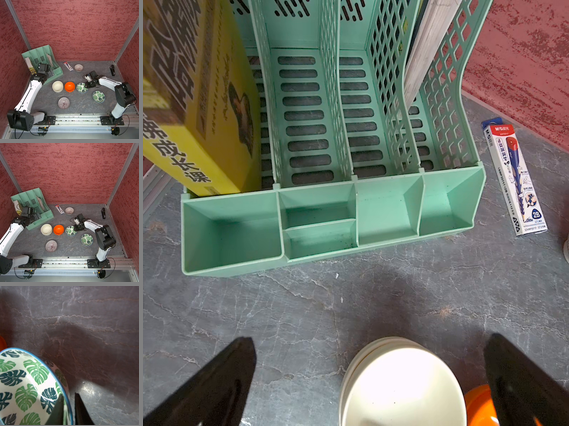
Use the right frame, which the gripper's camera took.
(1) The yellow book located at column 152, row 92: how far in front of the fingers, along the direction the hand points? A rough figure will do.
Solution: Roughly 64 millimeters ahead of the tips.
(2) How much should the claw move across and up or down to aim at the yellow book located at column 152, row 92? A rough figure will do.
Solution: Approximately 104 millimeters left and 84 millimeters up.
